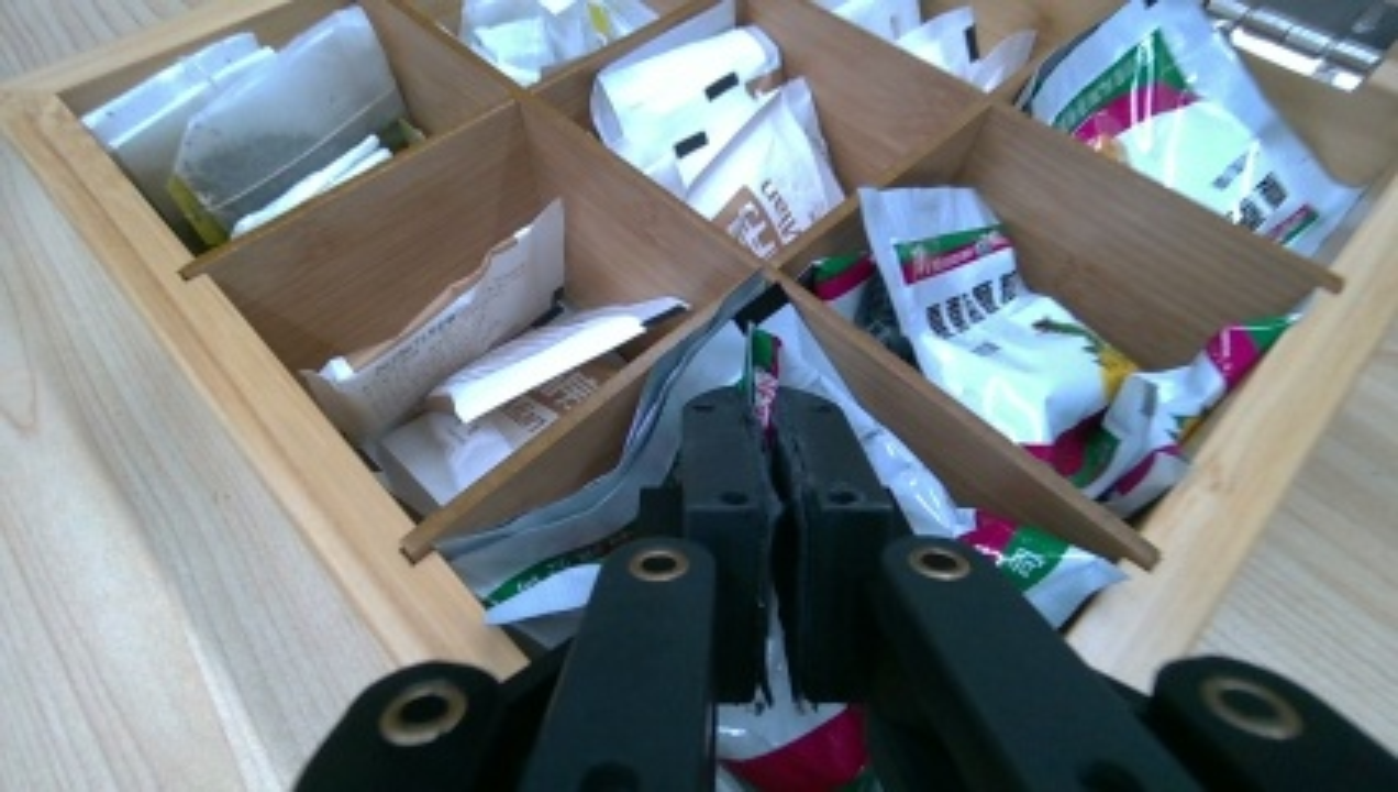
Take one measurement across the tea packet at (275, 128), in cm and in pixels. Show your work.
True size: about 5.9 cm
Edges: (176, 197), (385, 53)
Size in pixels = sqrt((385 - 176)^2 + (197 - 53)^2) = 254 px
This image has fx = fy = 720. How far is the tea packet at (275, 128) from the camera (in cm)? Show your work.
Distance from the camera = focal length * true size / size in pixels = 720 * 5.9 / 254 = 16.7 cm
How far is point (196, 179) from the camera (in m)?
0.159
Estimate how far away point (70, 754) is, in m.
0.149
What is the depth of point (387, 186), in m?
0.138
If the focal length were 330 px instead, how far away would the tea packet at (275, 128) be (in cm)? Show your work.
Distance from the camera = focal length * true size / size in pixels = 330 * 5.9 / 254 = 7.7 cm
